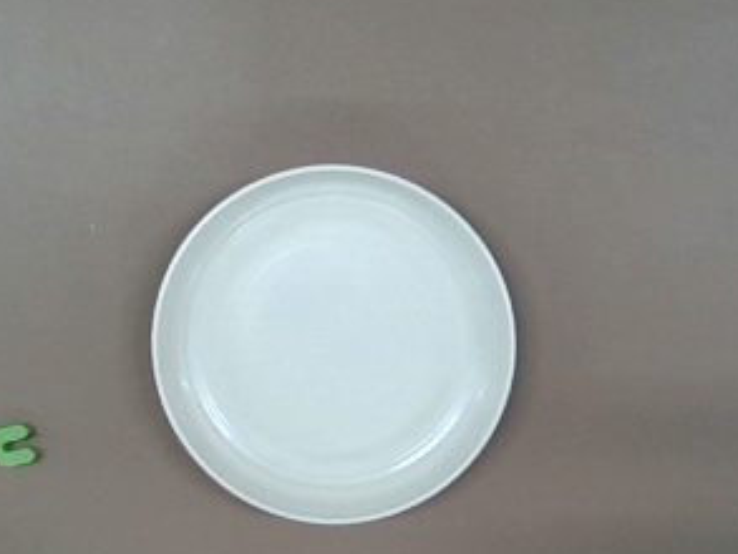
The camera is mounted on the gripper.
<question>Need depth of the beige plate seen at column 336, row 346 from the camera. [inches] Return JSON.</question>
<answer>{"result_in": 21.8}</answer>
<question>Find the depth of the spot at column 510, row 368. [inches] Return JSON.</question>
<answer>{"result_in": 21.1}</answer>
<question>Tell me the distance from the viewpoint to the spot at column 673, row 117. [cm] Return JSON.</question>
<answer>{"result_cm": 54.7}</answer>
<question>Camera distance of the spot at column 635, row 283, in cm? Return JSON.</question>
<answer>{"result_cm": 55.4}</answer>
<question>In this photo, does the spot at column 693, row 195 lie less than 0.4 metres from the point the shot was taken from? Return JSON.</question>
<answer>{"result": false}</answer>
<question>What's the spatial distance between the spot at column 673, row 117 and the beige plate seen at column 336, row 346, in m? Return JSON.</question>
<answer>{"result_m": 0.224}</answer>
